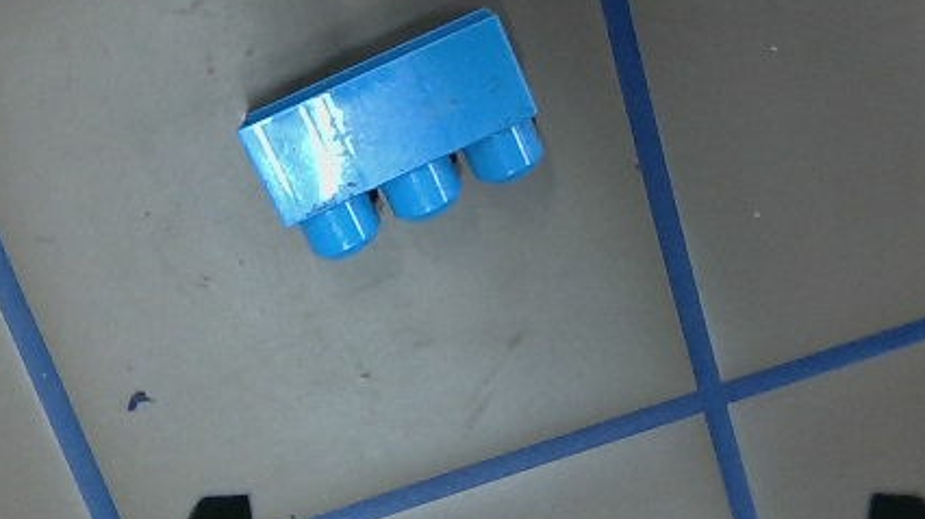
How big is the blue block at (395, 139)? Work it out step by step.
Real span ≈ 9.3 cm
Edge pixels: (271, 196), (524, 82)
Span in pixels = √((524 - 271)² + (196 - 82)²) = 277 px
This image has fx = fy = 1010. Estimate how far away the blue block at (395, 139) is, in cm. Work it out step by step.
Distance = focal length × real span / span in pixels = 1010 × 9.3 / 277 = 33.9 cm
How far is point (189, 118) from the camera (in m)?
0.359
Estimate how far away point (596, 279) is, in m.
0.390
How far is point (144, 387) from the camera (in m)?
0.378
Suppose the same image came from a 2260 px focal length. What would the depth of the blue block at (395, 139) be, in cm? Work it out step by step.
Distance = focal length × real span / span in pixels = 2260 × 9.3 / 277 = 75.9 cm
